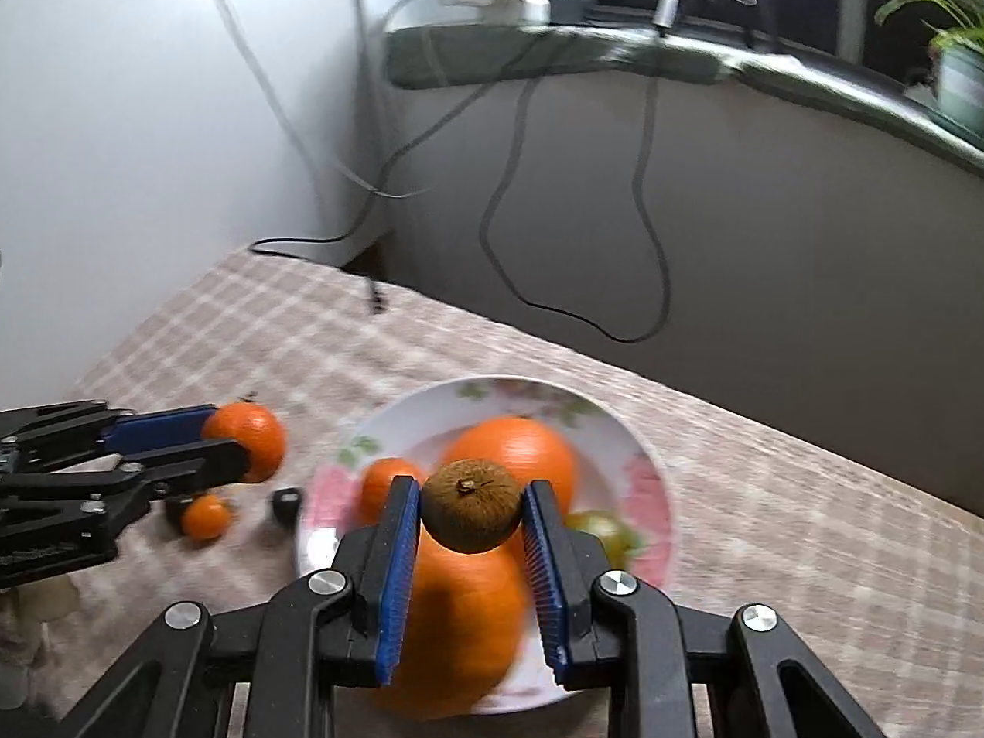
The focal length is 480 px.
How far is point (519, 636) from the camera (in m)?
0.136
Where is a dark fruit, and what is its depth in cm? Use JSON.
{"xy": [286, 502], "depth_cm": 24.0}
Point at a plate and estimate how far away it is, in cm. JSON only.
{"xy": [648, 470], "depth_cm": 22.1}
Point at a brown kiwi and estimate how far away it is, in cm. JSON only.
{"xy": [470, 506], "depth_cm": 11.2}
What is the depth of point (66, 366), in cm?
36.3
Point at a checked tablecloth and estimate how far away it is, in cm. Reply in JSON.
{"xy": [810, 541], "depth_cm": 20.7}
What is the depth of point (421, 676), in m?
0.121
